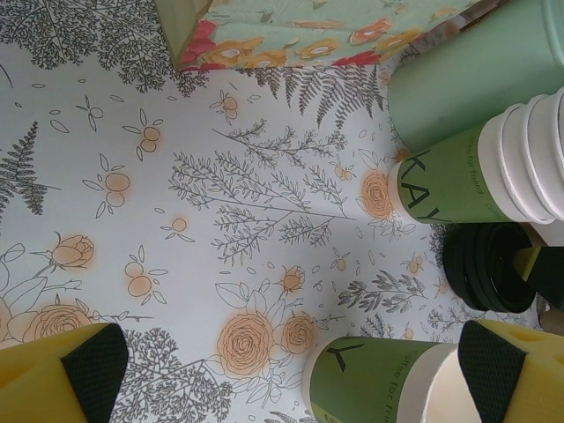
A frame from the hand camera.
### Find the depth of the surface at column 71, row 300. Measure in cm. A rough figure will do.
18 cm

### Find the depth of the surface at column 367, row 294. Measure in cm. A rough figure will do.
29 cm

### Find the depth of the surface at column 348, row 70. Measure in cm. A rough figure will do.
32 cm

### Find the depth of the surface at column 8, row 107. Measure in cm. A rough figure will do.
18 cm

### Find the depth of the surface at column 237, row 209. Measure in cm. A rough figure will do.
24 cm

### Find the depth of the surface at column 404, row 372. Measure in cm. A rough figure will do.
17 cm

